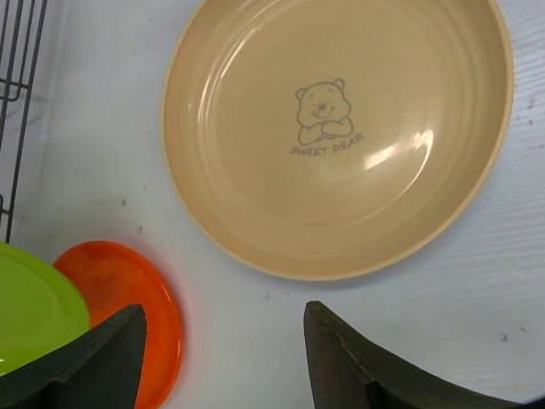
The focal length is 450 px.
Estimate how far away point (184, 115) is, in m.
0.297
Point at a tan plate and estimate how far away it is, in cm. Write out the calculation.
Position in the image: (337, 106)
Edges: (162, 127), (505, 127)
Span in pixels = 505 - 162 = 343 px
Physical span ≈ 19.5 cm
Depth = focal length · physical span / span in pixels = 450 · 19.5 / 343 = 25.6 cm
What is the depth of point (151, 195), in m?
0.359
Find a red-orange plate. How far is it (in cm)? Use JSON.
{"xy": [114, 278], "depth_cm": 37.4}
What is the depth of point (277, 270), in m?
0.266
